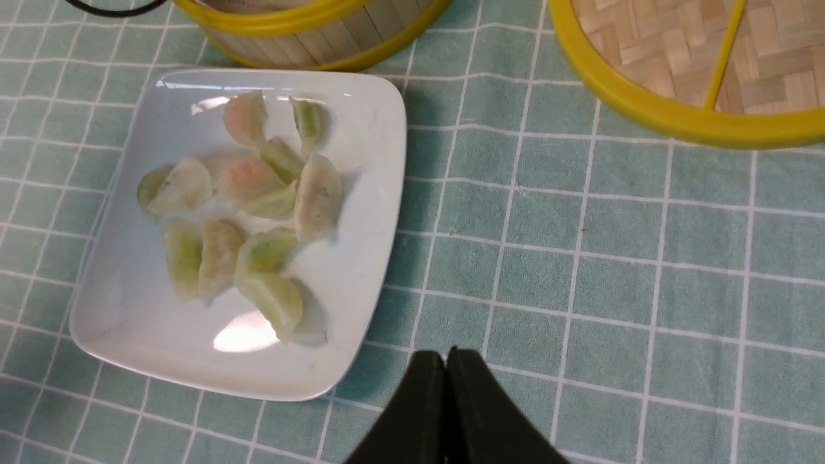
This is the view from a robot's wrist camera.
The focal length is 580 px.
For a two-finger grasp, how wide is the pale green dumpling @ (182, 234)? A rough figure will do. 25 millimeters
Estimate the physical length of the pale green dumpling @ (182, 234) from the picture. A rough figure will do. 64 millimeters
